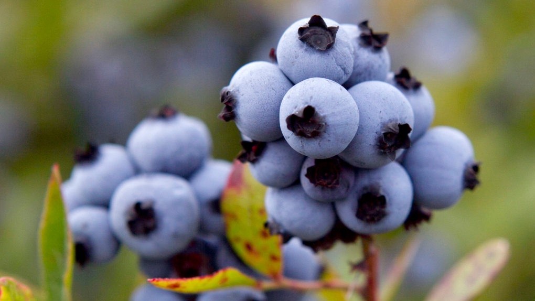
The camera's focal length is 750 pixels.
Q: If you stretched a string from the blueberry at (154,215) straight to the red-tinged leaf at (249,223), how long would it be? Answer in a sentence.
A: The Euclidean distance from the blueberry at (154,215) to the red-tinged leaf at (249,223) measures 0.5 inches.
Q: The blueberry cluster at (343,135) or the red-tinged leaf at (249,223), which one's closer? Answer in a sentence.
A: Between the red-tinged leaf at (249,223) and the blueberry cluster at (343,135), the one more in the foreground is the blueberry cluster.
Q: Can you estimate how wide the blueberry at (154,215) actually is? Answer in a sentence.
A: For the blueberry at (154,215), the width is 0.4 inches.
